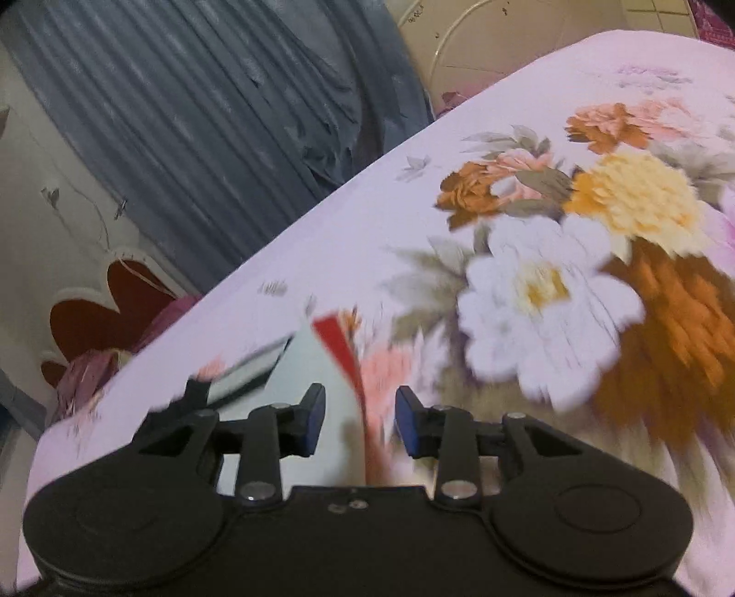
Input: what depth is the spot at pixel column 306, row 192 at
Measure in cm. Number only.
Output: 140.0
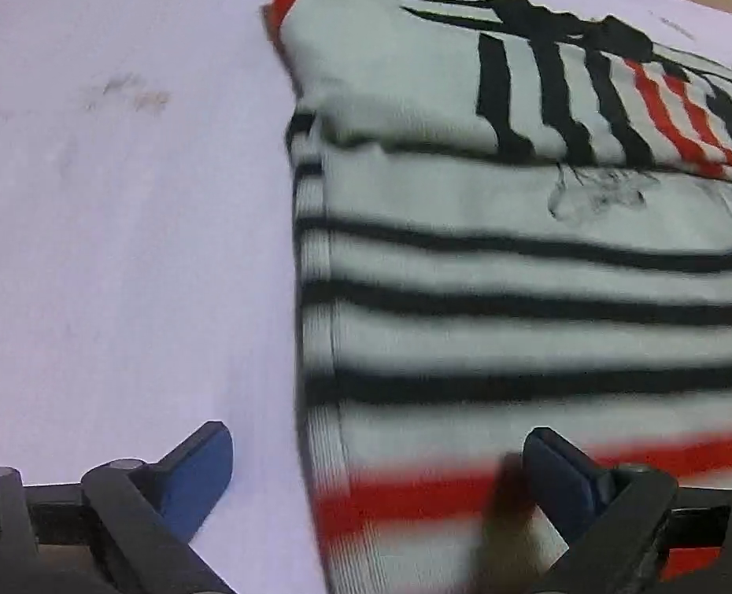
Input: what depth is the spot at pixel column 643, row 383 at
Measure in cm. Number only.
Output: 17.4
